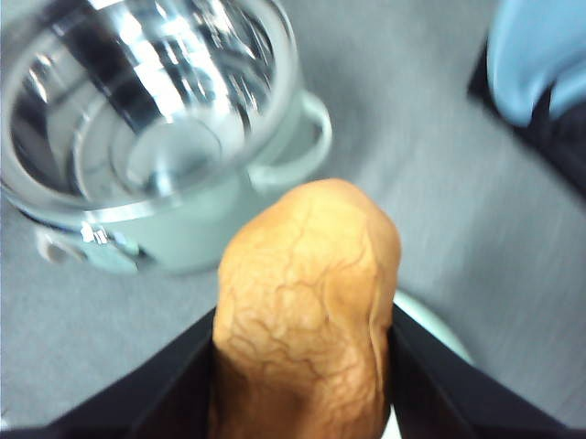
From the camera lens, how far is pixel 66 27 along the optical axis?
35.1 centimetres

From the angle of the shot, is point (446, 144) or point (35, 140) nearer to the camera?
point (35, 140)

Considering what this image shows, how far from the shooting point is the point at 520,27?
0.317m

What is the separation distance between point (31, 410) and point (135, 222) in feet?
0.707

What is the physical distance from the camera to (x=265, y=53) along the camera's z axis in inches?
12.63

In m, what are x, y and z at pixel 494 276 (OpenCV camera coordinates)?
(0.161, 0.049, 0.346)

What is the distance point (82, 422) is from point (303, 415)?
0.042 metres

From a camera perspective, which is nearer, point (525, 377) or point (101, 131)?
point (525, 377)

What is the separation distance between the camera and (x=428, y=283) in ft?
1.147

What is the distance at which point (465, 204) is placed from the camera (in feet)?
1.228

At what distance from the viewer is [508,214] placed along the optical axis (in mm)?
366

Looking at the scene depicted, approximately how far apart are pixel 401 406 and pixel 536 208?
32.7 centimetres

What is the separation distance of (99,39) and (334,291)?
377 mm

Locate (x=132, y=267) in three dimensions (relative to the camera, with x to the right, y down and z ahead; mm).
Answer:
(-126, 37, 310)

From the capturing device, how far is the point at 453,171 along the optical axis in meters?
0.388

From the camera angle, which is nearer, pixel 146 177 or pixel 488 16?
pixel 146 177

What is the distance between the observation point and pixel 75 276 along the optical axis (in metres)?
0.389

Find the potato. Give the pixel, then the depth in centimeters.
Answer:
(306, 311), 9.1 centimeters
